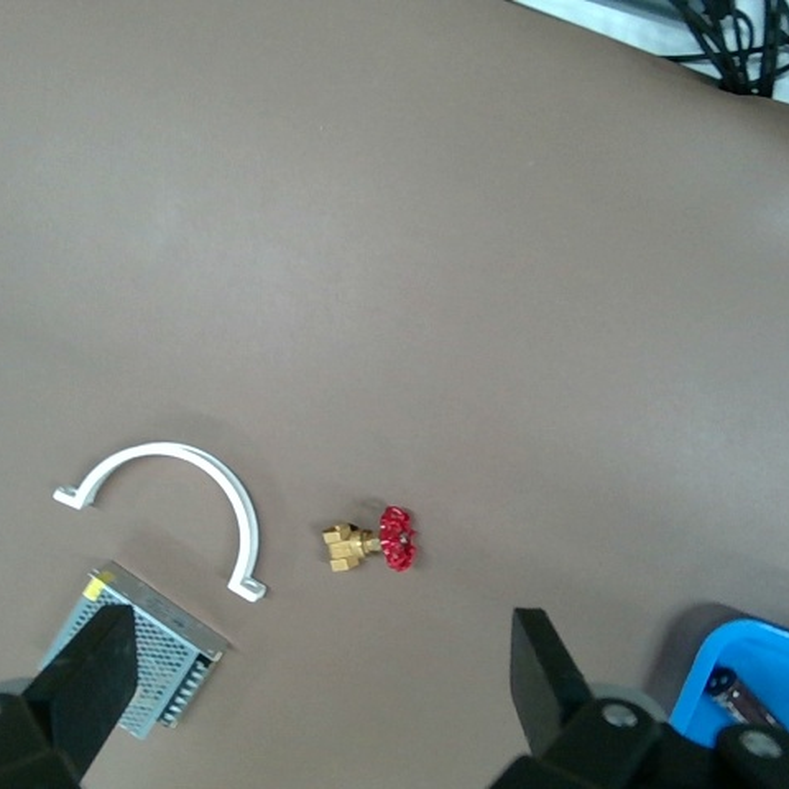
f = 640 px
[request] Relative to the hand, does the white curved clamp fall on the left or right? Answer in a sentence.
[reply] The answer is left.
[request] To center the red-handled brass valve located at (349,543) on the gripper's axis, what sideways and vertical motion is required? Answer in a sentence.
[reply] Shift 0.2 centimeters to the left and 8.6 centimeters down.
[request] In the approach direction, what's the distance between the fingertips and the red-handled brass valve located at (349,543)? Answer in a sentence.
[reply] I'd say 35.6 centimeters.
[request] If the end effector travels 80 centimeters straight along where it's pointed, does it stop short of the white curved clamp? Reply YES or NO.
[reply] NO.
